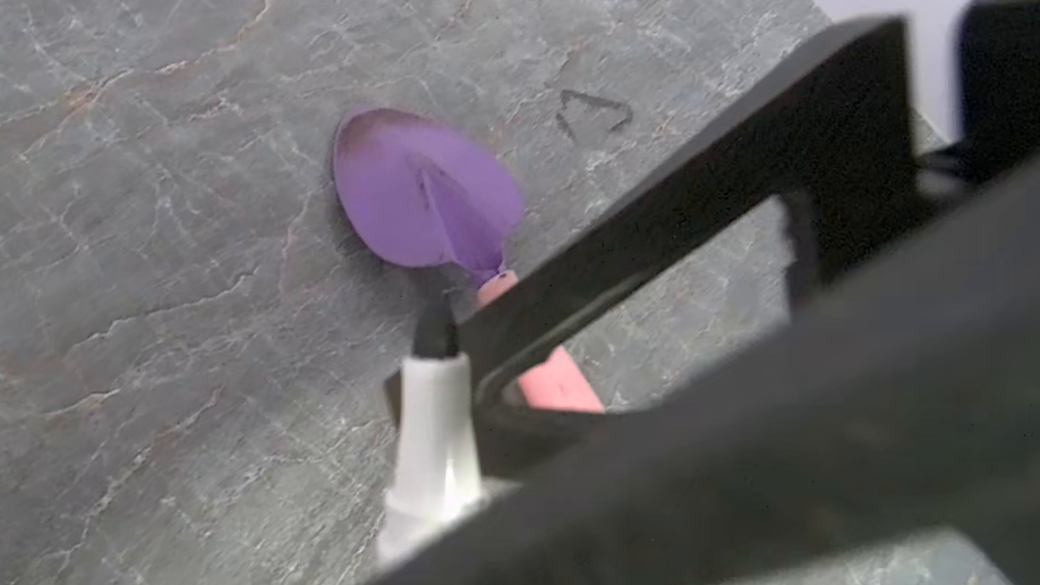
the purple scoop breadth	8.0 centimetres
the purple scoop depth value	30.6 centimetres
